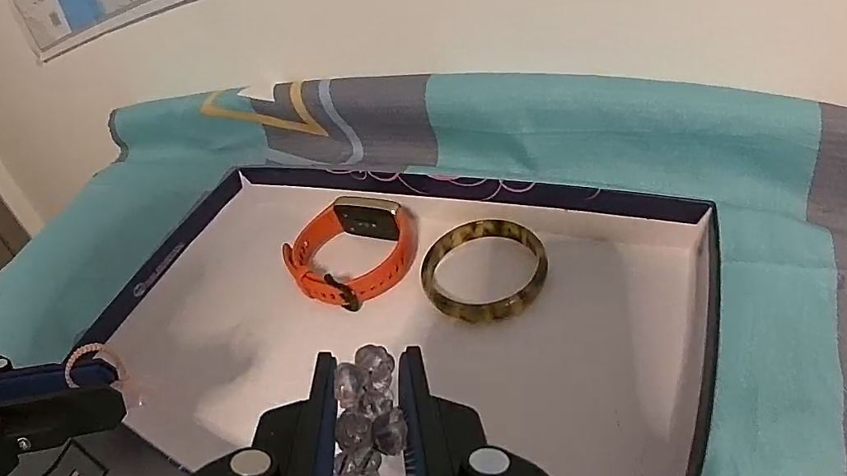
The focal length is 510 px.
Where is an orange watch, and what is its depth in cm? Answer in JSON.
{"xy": [363, 217], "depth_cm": 27.8}
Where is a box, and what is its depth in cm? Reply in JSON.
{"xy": [597, 385], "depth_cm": 18.0}
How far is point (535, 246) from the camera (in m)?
0.235
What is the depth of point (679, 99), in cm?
23.7
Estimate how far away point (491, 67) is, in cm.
30.6
